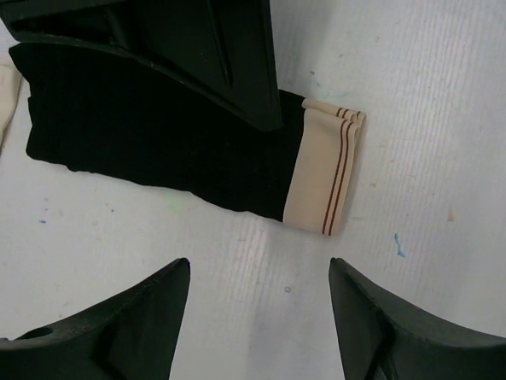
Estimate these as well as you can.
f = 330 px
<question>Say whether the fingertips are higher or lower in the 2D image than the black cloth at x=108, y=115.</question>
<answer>Lower</answer>
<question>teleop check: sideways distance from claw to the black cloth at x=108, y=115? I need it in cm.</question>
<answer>Left: 11.1 centimeters</answer>
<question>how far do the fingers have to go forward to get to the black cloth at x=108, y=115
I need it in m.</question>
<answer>0.123 meters</answer>
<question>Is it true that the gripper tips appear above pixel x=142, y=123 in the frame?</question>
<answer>No</answer>
